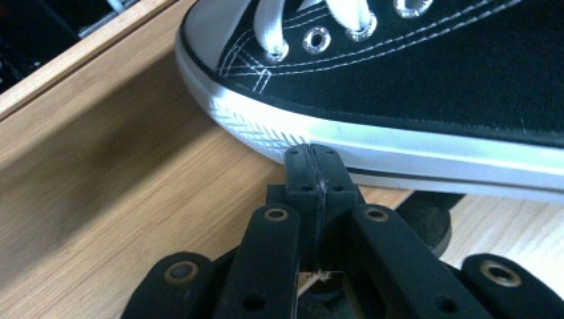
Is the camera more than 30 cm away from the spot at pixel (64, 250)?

no

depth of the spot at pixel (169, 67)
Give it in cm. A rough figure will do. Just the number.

19

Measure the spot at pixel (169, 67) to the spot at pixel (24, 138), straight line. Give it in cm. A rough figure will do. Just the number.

11

